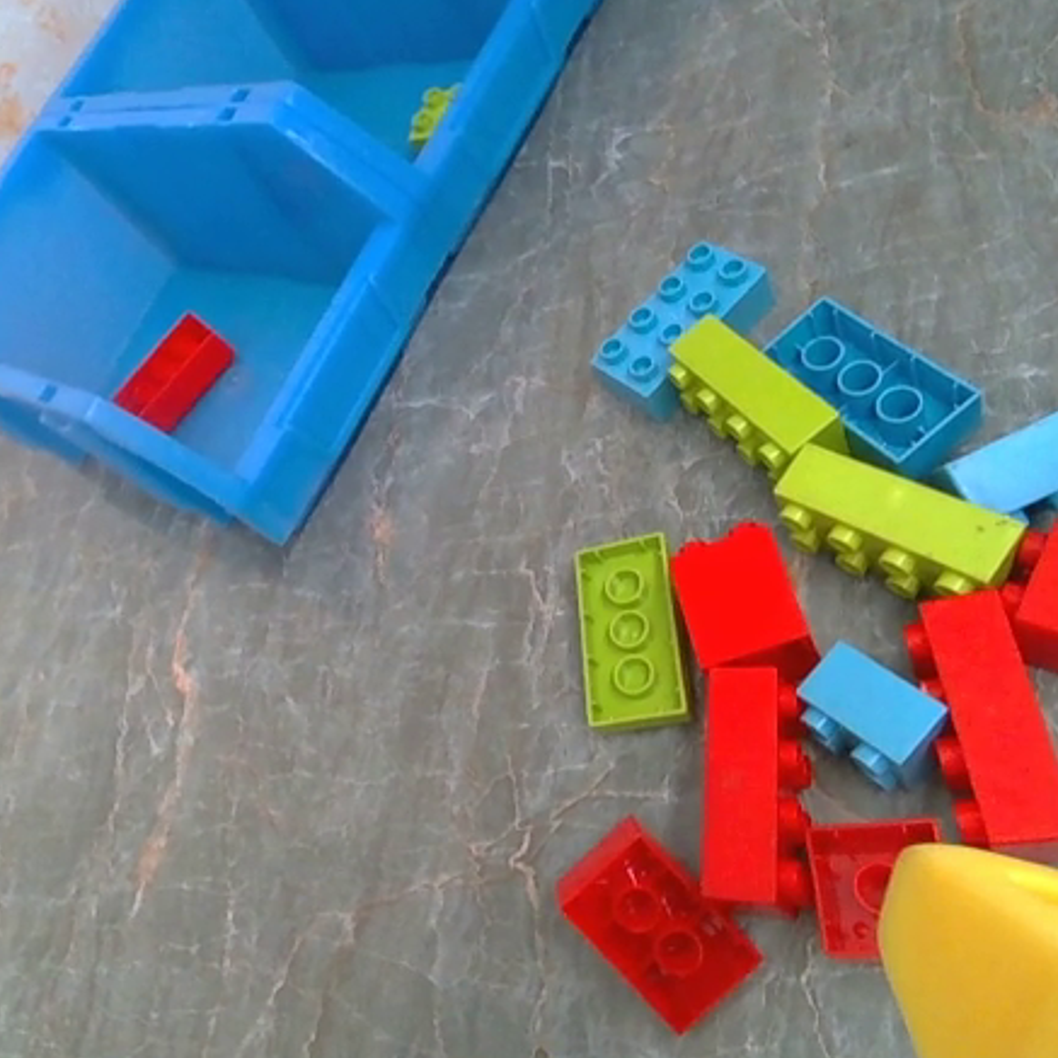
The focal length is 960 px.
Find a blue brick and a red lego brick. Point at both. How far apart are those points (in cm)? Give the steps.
Blue brick: pixel (725, 284), depth ≈ 34.6 cm
Red lego brick: pixel (633, 897), depth ≈ 26.5 cm
Gap across the image ≈ 20.0 cm
Depth gap = 34.6 − 26.5 = 8.1 cm
Total distance = √(gap across the image² + depth gap²) = √(20.0² + 8.1²) = 21.6 cm
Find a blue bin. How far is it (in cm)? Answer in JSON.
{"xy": [219, 168], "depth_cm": 43.7}
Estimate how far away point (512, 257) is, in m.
0.437
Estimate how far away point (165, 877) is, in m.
0.380
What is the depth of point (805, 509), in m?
0.284
